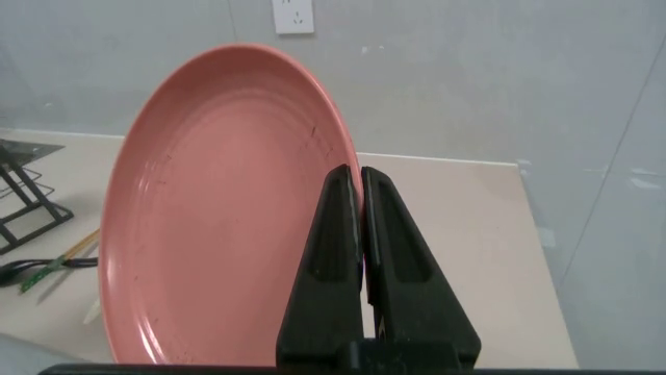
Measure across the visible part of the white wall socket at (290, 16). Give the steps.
Physical size ~ 8.3 cm
Edges: (274, 17), (314, 16)
Size in pixels = sqrt((314 - 274)**2 + (17 - 16)**2) = 40 px
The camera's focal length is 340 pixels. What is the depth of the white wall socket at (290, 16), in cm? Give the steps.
Distance from the camera = focal length * physical size / size in pixels = 340 * 8.3 / 40 = 70.6 cm
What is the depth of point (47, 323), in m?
0.504
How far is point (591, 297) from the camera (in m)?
0.828
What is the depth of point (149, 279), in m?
0.192
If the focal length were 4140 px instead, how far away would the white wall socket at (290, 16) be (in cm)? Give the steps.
Distance from the camera = focal length * physical size / size in pixels = 4140 * 8.3 / 40 = 859.0 cm
